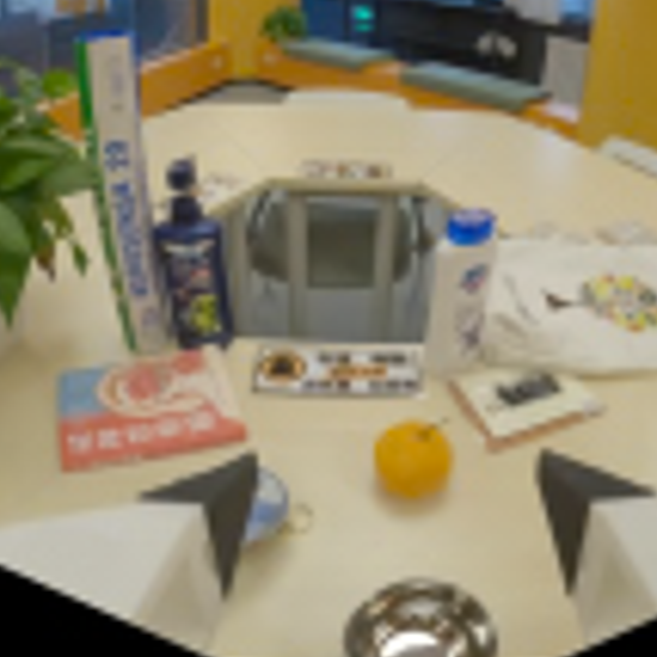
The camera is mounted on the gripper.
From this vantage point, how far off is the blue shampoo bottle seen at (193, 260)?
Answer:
about 58.4 cm
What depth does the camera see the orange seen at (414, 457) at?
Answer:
about 46.5 cm
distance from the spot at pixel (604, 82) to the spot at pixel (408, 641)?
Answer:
about 302.7 cm
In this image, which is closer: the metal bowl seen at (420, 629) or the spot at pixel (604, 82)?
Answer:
the metal bowl seen at (420, 629)
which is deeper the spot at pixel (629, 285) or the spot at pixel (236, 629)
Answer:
the spot at pixel (629, 285)
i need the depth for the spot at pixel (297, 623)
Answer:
about 39.2 cm
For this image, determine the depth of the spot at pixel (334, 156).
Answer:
about 120.4 cm
